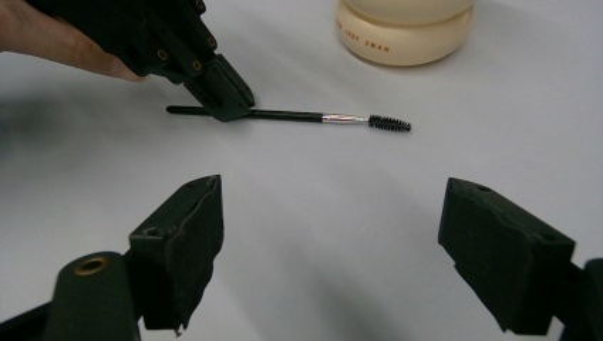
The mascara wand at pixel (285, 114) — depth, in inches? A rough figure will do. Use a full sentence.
In camera coordinates, the mascara wand at pixel (285, 114) has a depth of 8 in.

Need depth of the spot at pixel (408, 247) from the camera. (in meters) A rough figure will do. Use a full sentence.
From the viewpoint of this photo, the spot at pixel (408, 247) is 0.15 m away.

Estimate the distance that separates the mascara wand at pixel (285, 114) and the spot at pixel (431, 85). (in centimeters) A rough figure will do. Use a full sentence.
Measured in 3D, the distance from the mascara wand at pixel (285, 114) to the spot at pixel (431, 85) is 10 cm.

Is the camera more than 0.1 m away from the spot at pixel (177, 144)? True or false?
True.

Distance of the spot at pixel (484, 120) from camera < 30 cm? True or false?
True.

